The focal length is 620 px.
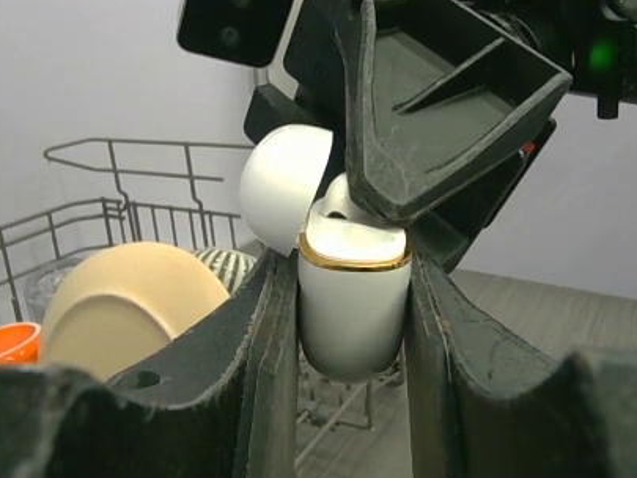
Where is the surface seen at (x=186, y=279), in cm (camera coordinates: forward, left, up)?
(39.1, 8.1, -2.4)

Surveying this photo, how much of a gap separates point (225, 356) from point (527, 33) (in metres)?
0.211

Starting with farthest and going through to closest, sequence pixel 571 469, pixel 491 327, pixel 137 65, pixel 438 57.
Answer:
pixel 137 65, pixel 438 57, pixel 491 327, pixel 571 469

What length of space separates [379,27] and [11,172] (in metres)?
0.642

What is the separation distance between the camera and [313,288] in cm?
11.6

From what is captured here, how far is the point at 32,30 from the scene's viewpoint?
704 mm

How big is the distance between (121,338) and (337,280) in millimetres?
319

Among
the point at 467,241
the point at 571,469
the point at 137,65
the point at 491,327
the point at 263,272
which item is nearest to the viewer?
the point at 571,469

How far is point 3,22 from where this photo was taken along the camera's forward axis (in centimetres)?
67.6

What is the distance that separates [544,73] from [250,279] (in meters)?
0.106

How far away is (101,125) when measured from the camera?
2.625 ft

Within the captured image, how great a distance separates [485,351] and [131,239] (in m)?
0.740

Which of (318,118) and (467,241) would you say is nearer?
(467,241)

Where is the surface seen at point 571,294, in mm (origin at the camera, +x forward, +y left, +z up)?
(795, -333, -74)

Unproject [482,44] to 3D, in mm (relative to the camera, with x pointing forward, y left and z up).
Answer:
(178, -49, 58)

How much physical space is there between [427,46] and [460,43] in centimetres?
1.1

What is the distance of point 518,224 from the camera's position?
0.854 metres

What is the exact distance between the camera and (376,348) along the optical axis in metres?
0.119

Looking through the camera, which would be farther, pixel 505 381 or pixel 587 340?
pixel 587 340

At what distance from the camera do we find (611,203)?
0.780 metres

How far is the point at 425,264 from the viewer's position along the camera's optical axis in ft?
0.421

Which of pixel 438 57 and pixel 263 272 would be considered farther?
pixel 438 57

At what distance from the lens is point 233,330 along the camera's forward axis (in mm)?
96
